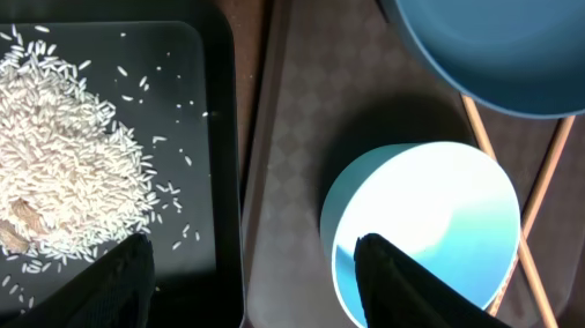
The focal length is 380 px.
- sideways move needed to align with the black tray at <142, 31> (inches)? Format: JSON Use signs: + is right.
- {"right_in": -2.3}
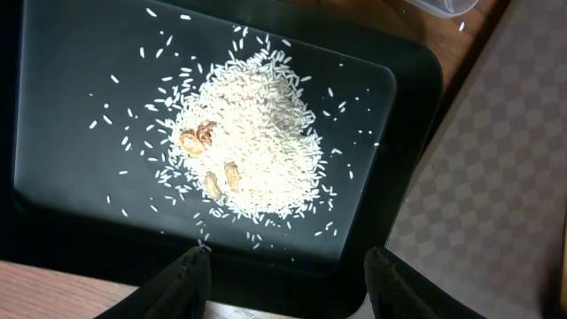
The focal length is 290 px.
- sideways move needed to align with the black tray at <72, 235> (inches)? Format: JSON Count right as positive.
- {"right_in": -6.0}
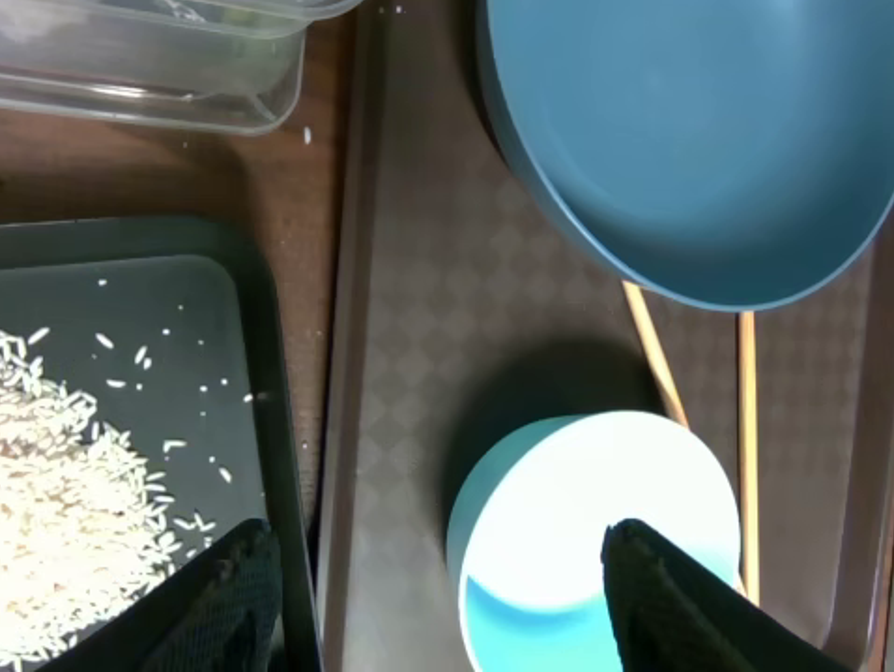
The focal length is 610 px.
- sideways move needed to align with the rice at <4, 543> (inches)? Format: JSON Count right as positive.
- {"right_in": -5.3}
